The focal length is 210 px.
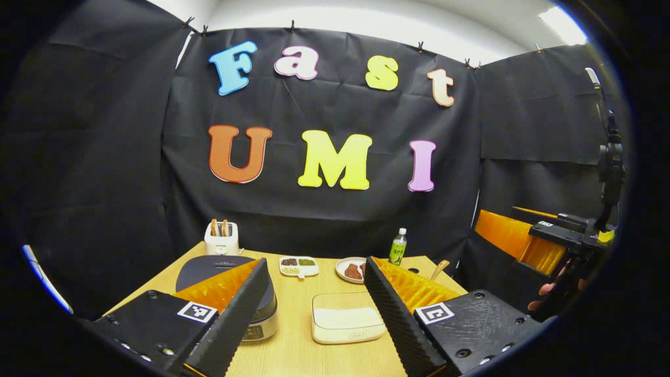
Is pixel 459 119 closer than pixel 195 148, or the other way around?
pixel 195 148

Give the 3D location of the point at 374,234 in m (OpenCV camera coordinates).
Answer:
(0.207, 0.275, 1.054)

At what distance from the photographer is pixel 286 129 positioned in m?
0.910

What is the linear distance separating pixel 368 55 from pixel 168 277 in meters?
1.427

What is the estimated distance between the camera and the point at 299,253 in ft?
3.293

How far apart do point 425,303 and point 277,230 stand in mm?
955

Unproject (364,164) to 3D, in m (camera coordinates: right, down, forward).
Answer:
(0.146, -0.131, 1.005)

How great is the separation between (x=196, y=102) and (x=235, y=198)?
584mm

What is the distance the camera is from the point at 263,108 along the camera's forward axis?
2.862 ft

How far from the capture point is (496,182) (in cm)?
88.1

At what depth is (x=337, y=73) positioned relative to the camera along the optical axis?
2.909 ft

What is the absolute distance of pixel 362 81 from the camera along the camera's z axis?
90.6 centimetres

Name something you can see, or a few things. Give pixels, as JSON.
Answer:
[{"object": "rice cooker", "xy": [213, 267]}, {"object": "wooden spoon", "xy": [438, 268]}]

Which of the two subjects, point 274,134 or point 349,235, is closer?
point 274,134

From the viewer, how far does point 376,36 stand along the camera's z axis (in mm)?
874

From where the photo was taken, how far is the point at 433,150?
0.968 metres

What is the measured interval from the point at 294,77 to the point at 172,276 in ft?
3.600
